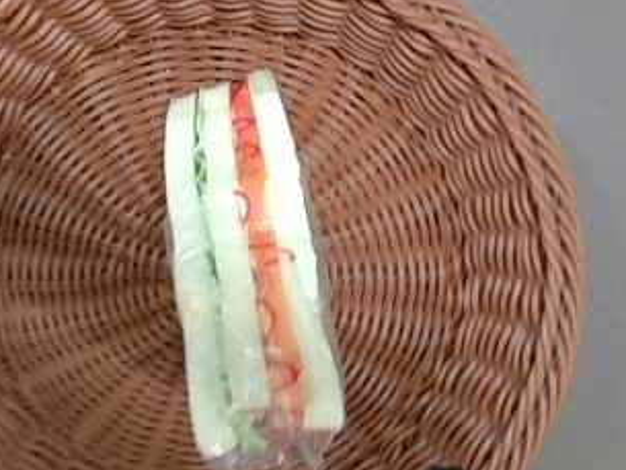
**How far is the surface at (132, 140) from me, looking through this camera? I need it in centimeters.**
Its depth is about 34.1 cm.

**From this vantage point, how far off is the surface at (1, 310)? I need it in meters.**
0.351 m from the camera.

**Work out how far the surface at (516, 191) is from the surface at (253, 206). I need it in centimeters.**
11.0 cm or so.

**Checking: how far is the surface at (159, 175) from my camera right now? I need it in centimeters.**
I'd say 34.0 cm.

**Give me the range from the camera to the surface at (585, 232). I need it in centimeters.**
About 37.7 cm from the camera.

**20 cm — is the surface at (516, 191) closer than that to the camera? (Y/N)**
N

